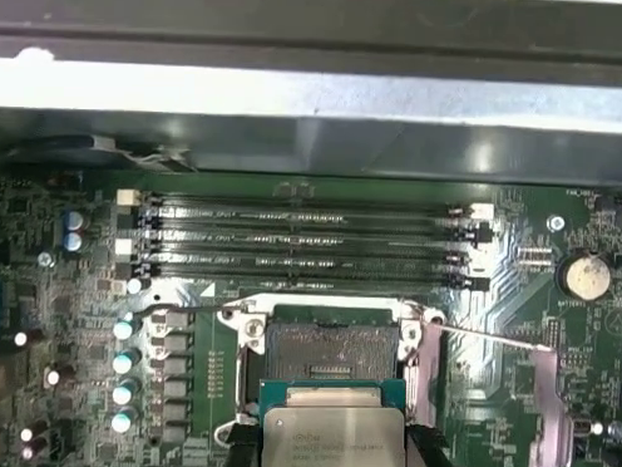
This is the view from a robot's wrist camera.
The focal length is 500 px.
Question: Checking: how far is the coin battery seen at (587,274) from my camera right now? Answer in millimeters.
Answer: 222 millimeters

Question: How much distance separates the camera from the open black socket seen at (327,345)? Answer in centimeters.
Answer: 22.2 centimeters

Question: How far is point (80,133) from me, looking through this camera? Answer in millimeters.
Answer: 167 millimeters

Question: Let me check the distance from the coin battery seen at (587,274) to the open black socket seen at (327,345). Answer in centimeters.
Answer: 12.1 centimeters

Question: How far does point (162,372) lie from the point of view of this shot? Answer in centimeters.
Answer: 22.2 centimeters

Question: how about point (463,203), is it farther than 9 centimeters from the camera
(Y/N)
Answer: Y

